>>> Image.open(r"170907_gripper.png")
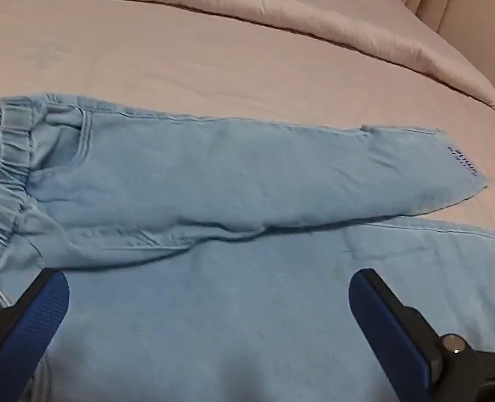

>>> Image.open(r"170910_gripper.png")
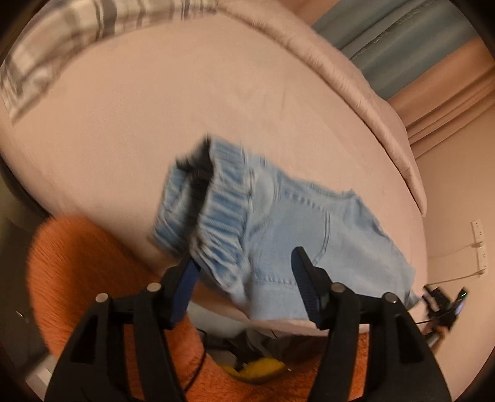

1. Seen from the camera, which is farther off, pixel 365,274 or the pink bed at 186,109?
Pixel 365,274, by depth.
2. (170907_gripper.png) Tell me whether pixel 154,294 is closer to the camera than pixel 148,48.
yep
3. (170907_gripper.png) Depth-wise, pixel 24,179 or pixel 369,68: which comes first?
It's pixel 24,179.
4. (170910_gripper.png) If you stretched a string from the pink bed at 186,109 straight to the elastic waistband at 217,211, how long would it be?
Roughly 14.6 cm in a straight line.
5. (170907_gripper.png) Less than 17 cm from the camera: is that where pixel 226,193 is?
nope
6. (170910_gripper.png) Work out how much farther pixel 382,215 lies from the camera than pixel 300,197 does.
Around 15.7 cm, I think.
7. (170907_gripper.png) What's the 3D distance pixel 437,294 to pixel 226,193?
Straight line: 19.9 cm.
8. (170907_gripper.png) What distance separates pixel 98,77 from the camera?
That's 34.7 cm.
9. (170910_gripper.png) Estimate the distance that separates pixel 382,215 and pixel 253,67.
~44.4 cm
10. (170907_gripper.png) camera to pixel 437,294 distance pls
Approximately 24.4 cm.
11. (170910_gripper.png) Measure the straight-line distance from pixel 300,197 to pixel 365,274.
roughly 18.9 cm
